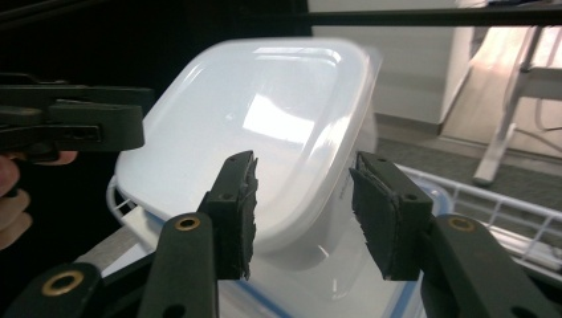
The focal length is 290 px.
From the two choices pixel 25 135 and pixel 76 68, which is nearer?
pixel 25 135

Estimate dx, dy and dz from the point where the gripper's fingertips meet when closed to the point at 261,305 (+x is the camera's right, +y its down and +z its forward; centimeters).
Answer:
(-1.8, 6.7, 3.6)

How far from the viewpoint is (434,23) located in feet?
2.630

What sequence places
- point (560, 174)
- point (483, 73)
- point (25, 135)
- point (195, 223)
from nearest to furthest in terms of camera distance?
point (195, 223) < point (25, 135) < point (560, 174) < point (483, 73)

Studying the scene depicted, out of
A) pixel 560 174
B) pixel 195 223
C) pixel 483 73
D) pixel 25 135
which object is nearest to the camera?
pixel 195 223

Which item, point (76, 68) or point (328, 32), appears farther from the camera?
point (328, 32)

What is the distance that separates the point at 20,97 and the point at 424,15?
36.37 inches

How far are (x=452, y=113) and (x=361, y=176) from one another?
1.931 m

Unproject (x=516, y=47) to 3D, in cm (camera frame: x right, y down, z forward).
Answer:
(183.5, -87.6, 221.5)

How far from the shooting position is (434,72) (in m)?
1.393

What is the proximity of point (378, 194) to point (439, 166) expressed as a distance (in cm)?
153.2

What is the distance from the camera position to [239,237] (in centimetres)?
7.6

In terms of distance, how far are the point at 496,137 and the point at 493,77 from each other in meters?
0.779

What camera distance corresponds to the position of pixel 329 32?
5.051ft

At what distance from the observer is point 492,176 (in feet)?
4.130

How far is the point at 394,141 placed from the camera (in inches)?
63.94

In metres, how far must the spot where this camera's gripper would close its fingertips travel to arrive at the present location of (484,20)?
0.908

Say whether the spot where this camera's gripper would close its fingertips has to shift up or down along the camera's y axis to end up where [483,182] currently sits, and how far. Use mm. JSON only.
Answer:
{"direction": "down", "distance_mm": 91}

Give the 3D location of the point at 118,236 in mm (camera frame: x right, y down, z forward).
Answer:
(-694, 331, 1232)

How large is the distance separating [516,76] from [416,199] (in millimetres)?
1592

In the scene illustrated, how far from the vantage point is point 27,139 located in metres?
0.138

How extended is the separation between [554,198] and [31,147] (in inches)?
63.79

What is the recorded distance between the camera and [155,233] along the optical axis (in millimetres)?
285

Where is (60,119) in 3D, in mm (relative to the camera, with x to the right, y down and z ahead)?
(-112, -20, 146)

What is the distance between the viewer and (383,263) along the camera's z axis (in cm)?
8.1

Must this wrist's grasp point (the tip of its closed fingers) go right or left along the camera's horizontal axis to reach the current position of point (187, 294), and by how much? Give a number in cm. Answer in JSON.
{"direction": "left", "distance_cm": 2.5}
